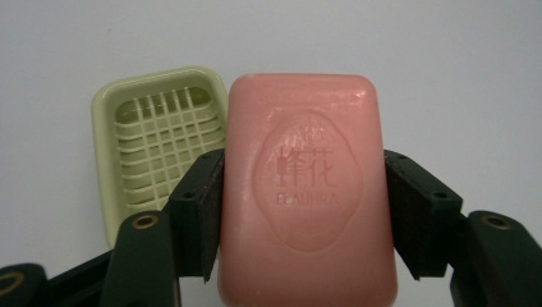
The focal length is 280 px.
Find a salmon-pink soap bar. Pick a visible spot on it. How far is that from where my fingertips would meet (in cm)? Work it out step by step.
Where the fingertips would meet: pixel (294, 172), depth ≈ 11.4 cm
Salmon-pink soap bar: pixel (307, 242), depth ≈ 7.7 cm
Ahead = object depth − fingertip depth = 7.7 − 11.4 = -3.7 cm
Right of the fingertips ≈ 0.1 cm
Down from the fingertips ≈ 1.7 cm
Distance = √(ahead² + right² + down²) = √((-3.7)² + 0.1² + 1.7²) = 4.1 cm
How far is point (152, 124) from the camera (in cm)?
19.0
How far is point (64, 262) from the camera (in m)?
0.159
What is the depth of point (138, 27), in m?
0.249
